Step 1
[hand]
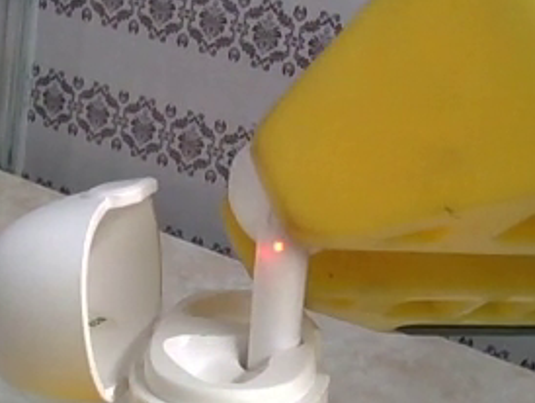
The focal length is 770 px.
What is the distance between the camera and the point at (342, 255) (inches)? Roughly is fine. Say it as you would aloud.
Four inches

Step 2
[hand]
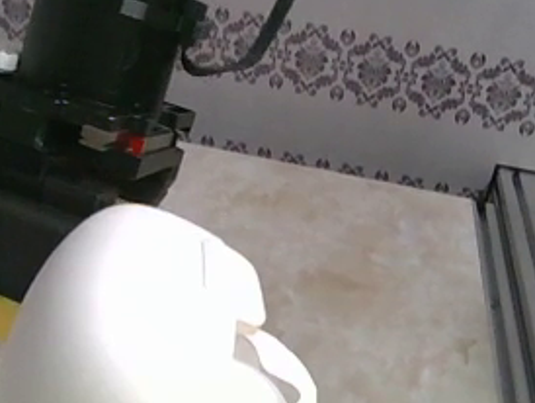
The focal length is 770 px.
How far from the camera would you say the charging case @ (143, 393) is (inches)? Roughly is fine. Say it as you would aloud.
Two inches

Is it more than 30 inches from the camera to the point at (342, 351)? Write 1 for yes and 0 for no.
0

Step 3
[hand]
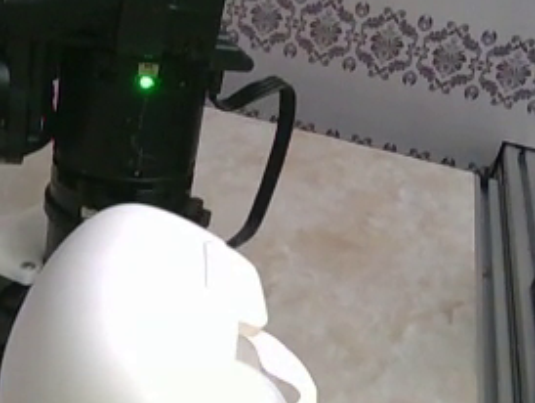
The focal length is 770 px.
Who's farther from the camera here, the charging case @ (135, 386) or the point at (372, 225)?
The point at (372, 225)

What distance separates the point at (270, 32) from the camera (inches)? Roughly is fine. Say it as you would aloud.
Thirty inches

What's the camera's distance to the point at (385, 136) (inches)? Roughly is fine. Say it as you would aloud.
Thirty-one inches

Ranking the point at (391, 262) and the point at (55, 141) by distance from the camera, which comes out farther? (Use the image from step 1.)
The point at (55, 141)

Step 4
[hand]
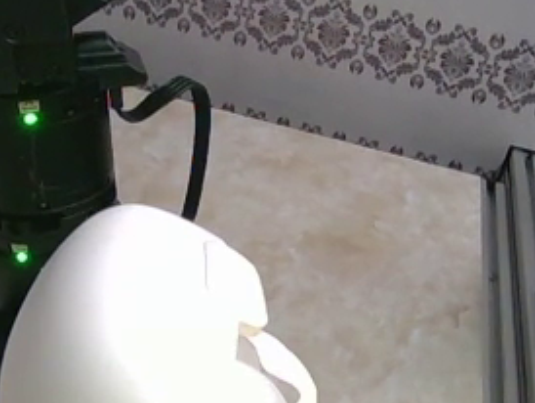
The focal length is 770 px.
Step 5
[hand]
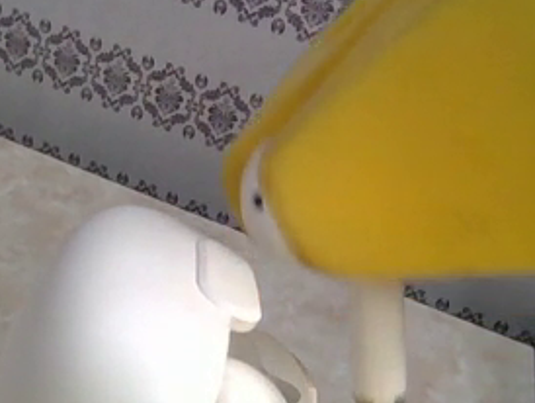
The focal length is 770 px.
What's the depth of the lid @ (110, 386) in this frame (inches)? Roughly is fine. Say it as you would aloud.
Two inches

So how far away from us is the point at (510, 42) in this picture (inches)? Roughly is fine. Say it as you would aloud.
Three inches

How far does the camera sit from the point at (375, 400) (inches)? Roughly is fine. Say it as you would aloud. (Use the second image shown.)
Eighteen inches

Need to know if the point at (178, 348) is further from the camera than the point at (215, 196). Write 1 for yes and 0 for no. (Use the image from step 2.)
0

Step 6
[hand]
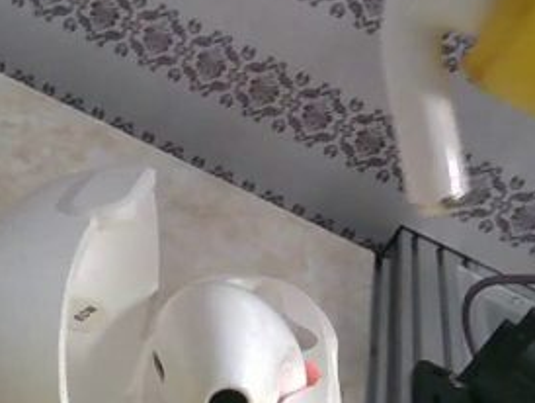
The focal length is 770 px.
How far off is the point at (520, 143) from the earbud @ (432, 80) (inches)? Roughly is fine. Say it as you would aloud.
Twenty-eight inches

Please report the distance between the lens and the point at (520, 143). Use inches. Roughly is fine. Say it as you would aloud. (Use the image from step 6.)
Thirty inches

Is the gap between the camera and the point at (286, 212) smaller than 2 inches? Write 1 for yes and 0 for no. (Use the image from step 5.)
0

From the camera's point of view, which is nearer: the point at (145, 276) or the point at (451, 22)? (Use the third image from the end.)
The point at (145, 276)

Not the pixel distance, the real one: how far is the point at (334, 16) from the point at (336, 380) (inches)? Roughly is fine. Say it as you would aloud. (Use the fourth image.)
Sixteen inches

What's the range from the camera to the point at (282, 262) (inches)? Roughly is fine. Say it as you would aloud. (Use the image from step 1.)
Three inches

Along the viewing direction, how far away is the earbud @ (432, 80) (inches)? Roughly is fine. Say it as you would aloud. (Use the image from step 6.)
Three inches

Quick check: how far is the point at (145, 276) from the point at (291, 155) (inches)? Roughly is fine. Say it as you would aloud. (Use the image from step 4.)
Twenty-four inches

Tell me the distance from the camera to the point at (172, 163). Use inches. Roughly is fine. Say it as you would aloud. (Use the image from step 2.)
Twelve inches

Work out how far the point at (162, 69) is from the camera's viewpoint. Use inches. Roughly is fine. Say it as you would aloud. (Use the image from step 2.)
Eleven inches

